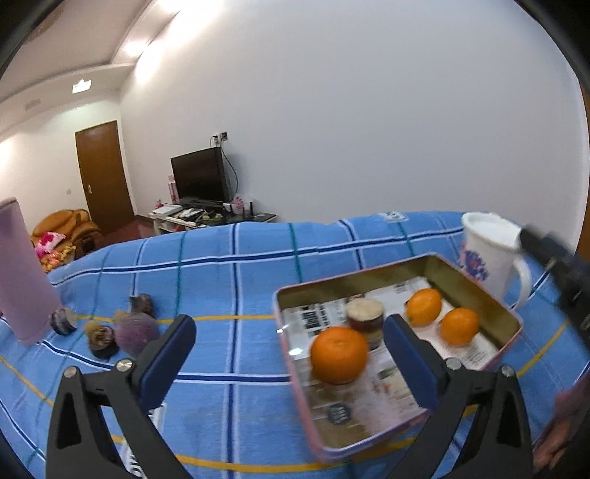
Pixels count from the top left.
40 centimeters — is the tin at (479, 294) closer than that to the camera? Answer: Yes.
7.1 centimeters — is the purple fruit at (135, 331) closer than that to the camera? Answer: No.
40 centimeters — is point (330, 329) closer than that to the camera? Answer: Yes.
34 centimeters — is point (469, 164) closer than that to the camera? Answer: No.
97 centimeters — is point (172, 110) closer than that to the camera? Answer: No.
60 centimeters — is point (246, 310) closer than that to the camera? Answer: Yes.
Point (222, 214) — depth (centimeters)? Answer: About 158.5 centimeters.
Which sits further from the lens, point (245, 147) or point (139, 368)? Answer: Point (245, 147).
